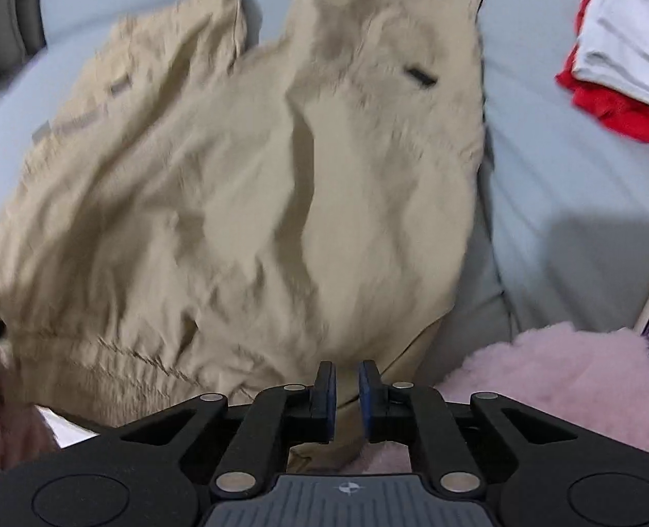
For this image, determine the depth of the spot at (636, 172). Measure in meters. about 0.197 meters
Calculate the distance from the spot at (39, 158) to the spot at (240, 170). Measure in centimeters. about 28.7 centimeters
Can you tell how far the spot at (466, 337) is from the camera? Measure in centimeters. about 21.9 centimeters
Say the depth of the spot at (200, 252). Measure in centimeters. about 22.8 centimeters
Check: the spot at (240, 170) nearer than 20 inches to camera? yep
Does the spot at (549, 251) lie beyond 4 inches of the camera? yep
